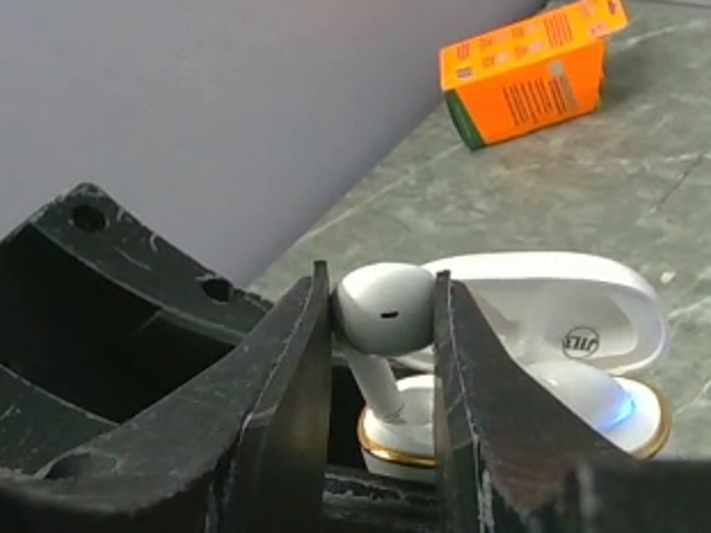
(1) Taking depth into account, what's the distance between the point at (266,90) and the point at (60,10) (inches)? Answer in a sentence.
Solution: Measured point to point, the point at (266,90) and the point at (60,10) are 7.5 in apart.
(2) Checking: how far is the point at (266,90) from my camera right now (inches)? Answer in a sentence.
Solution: Along the camera's viewing axis, the point at (266,90) is 31.1 in out.
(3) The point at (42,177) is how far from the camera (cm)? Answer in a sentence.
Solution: The point at (42,177) lies at roughly 69.6 cm from the camera.
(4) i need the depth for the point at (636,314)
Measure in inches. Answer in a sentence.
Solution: The estimated depth of the point at (636,314) from the camera is 6.0 in.
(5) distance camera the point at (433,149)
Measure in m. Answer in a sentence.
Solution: The distance between the lens and the point at (433,149) is 0.815 m.
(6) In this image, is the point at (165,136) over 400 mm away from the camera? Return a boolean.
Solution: True
